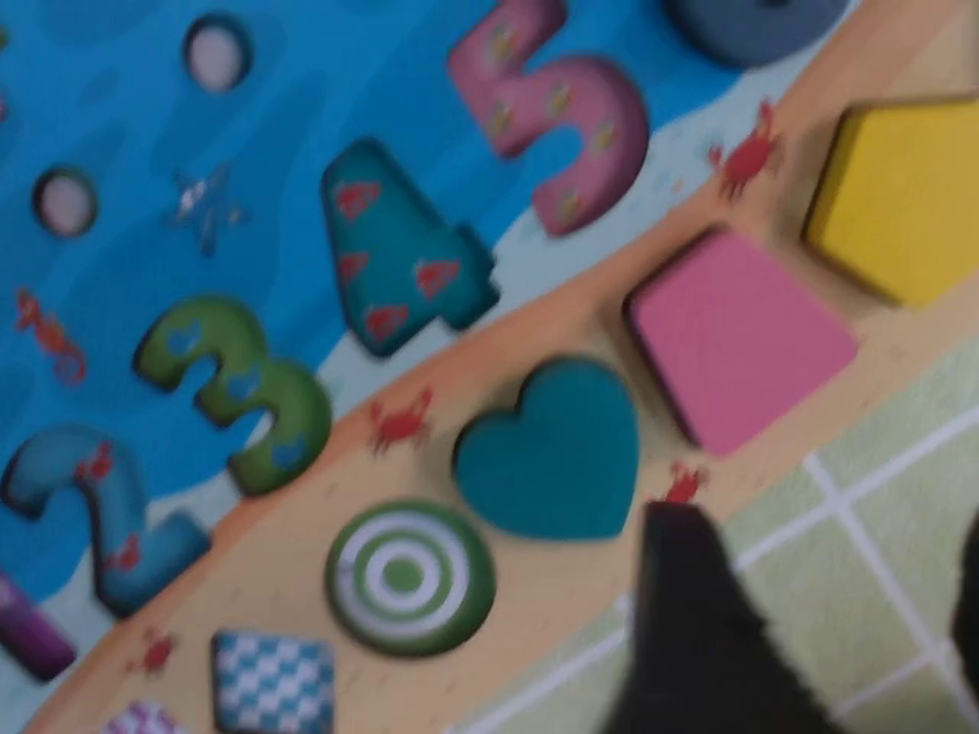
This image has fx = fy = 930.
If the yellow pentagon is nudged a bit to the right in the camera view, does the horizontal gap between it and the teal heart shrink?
no
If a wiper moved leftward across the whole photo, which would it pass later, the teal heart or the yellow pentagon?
the teal heart
